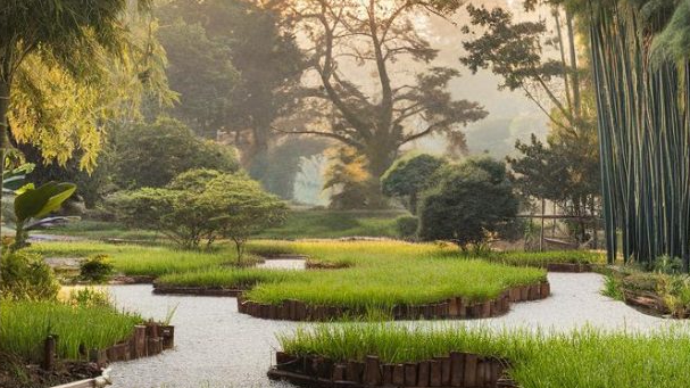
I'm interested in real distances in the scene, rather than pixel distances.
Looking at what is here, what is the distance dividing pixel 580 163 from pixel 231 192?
24.3 ft

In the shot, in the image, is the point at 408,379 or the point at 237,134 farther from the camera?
the point at 237,134

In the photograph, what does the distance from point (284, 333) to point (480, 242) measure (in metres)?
7.31

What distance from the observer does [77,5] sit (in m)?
3.99

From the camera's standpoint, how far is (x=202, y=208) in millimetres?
12229

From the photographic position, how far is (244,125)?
92.1ft

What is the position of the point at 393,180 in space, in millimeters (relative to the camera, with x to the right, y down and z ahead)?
(1025, -284, 20092)

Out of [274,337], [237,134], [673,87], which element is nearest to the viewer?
[274,337]

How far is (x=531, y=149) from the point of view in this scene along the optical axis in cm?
1742

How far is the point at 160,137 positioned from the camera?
759 inches

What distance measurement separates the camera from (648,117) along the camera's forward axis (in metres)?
10.6

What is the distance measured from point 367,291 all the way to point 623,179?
5.63 meters

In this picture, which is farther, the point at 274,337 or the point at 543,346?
the point at 274,337

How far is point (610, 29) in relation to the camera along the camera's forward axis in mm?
11481

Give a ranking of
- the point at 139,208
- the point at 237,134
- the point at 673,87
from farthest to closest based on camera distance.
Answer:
1. the point at 237,134
2. the point at 139,208
3. the point at 673,87

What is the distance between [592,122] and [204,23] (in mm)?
14881

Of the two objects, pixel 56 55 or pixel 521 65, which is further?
pixel 521 65

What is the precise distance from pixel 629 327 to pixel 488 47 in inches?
517

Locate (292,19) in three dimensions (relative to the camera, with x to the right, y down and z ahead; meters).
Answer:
(-1.44, -4.81, 26.72)

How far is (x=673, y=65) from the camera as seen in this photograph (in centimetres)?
1013

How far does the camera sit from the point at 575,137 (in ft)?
57.2

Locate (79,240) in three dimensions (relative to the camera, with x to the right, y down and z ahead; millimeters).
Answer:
(-4414, 776, 16130)

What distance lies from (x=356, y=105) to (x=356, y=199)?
161 inches
